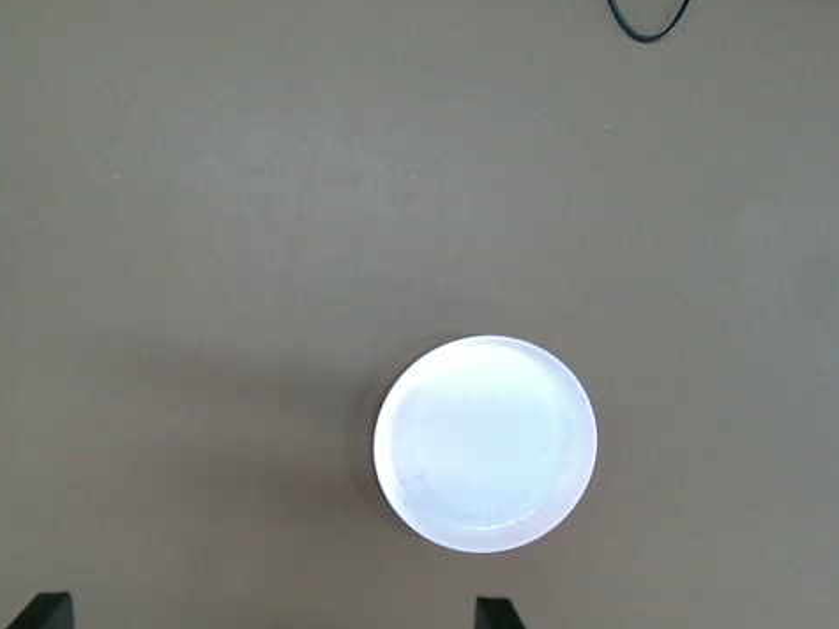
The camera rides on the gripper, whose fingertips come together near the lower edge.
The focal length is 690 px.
Looking at the image, does the white plate near (484, 442) sit to the right of the end effector?
(A) Yes (B) No
Answer: (A) Yes
how far do I still have to push forward to be even with the white plate near (484, 442)
(A) 61.8 cm (B) 140.7 cm (C) 41.0 cm (D) 93.3 cm
Answer: (C) 41.0 cm
